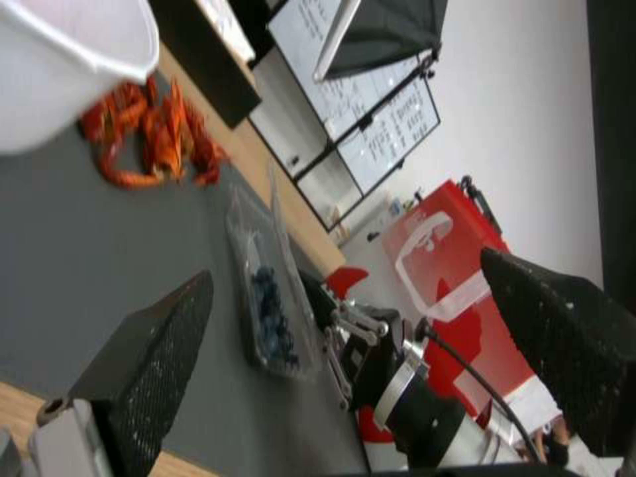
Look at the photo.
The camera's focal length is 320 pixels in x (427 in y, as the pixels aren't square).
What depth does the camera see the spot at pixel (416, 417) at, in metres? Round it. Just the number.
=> 0.29
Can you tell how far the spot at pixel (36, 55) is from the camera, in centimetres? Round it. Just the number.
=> 15
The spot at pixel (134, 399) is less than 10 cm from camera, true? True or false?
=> True
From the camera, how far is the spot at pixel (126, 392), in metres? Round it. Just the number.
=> 0.07
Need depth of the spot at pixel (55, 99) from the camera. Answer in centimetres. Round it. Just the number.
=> 18
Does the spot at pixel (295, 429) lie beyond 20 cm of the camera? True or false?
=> True
